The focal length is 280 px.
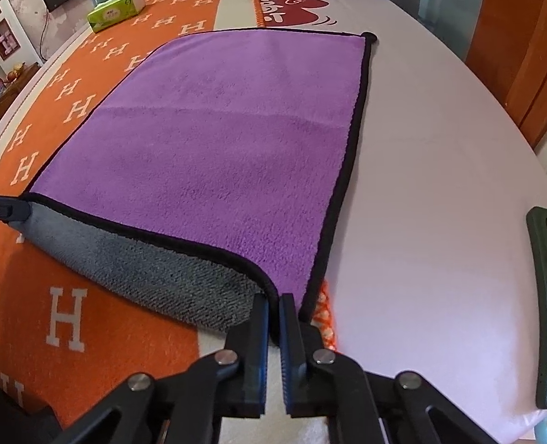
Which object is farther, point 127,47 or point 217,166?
point 127,47

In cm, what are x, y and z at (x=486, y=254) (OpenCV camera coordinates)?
(14.4, 2.1, 14.8)

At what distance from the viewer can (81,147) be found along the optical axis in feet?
0.767

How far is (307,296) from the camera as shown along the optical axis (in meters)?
0.141

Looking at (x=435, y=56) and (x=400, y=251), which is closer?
(x=400, y=251)

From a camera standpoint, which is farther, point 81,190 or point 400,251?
point 81,190

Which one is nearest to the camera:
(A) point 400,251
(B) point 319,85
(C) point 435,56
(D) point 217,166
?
(A) point 400,251

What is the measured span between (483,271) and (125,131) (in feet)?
1.032

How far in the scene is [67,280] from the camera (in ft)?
0.548

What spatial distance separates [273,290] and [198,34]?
1.248 feet

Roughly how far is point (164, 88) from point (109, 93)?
9.2 centimetres

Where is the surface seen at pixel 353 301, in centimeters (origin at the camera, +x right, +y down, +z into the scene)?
(4.4, 4.4, 14.6)

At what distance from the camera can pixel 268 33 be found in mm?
299

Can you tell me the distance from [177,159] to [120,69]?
10.28 inches

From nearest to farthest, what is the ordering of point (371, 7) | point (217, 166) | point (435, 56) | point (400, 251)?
point (400, 251) < point (217, 166) < point (435, 56) < point (371, 7)

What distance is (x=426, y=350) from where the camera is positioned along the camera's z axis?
12.7 cm

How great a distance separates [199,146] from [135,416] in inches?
7.60

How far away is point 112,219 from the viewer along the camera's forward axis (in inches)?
7.12

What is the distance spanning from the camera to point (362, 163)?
191mm

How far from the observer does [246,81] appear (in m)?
0.246

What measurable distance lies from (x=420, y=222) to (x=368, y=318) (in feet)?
0.237

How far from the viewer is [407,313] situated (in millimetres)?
139

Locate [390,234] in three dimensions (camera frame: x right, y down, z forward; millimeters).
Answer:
(72, 8, 163)
